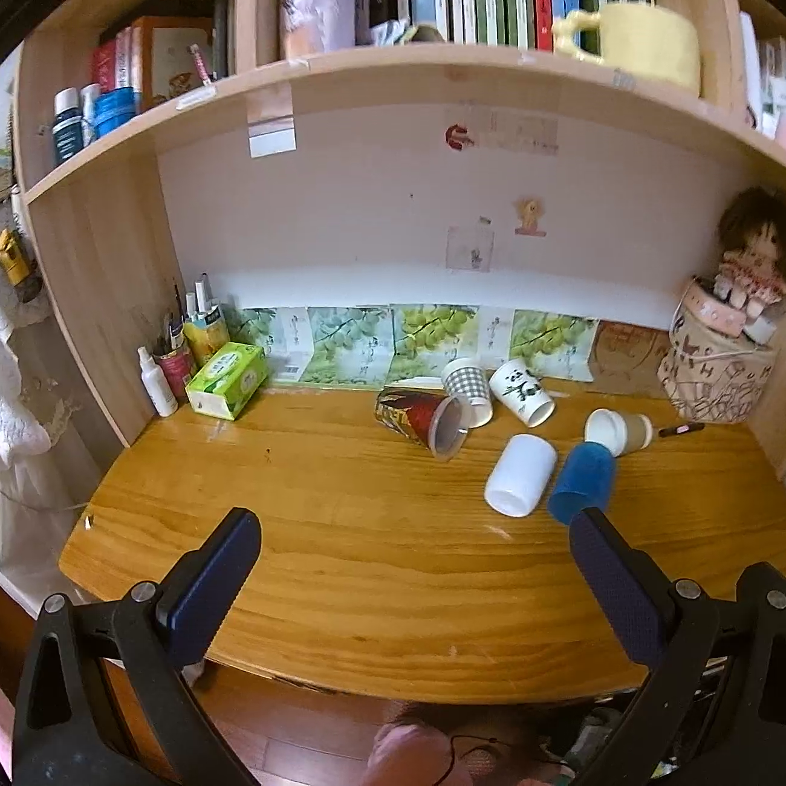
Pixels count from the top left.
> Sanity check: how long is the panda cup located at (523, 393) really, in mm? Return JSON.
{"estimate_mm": 103}
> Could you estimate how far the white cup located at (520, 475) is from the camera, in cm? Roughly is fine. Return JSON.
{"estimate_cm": 39}
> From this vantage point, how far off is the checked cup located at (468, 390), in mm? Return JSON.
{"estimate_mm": 505}
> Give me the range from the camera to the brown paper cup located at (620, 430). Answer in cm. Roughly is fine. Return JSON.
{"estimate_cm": 43}
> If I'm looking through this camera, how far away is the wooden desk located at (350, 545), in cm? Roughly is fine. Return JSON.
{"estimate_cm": 39}
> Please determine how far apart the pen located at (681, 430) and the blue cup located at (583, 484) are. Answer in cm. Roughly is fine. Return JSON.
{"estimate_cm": 28}
